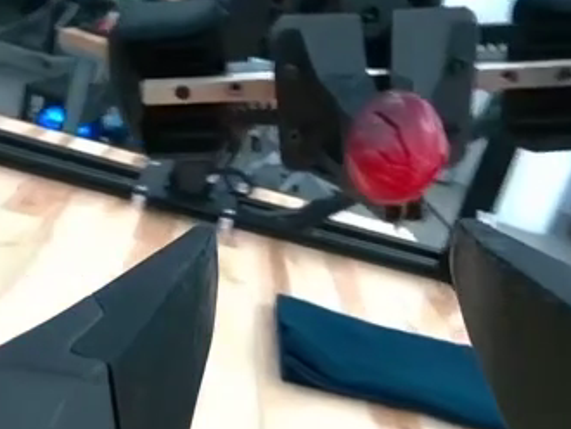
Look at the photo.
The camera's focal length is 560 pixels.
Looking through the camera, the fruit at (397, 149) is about 12.9 centimetres away.
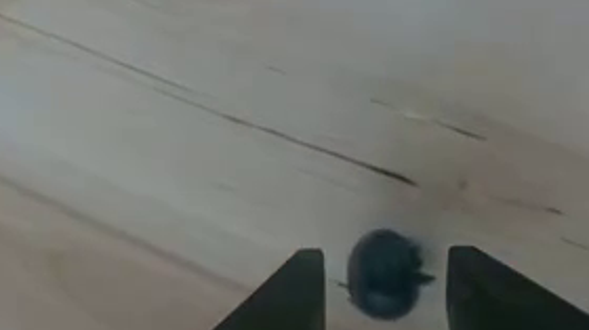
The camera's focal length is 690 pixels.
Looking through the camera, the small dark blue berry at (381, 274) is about 12.1 centimetres away.
